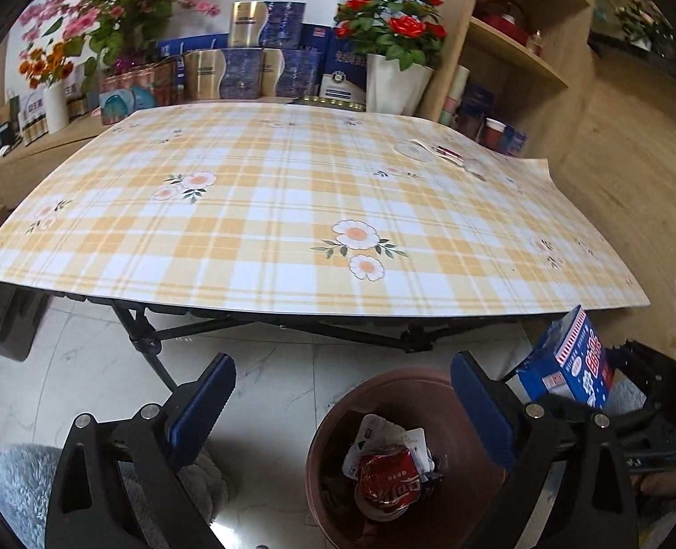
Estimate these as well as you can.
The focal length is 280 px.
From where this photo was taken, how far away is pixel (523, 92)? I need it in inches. 26.1 inches
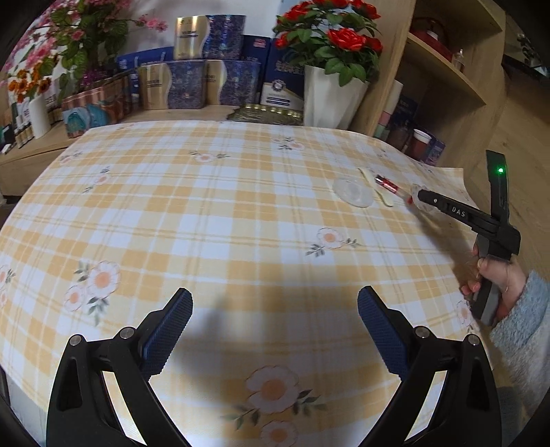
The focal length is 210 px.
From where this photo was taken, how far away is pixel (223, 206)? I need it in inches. 9.2 inches
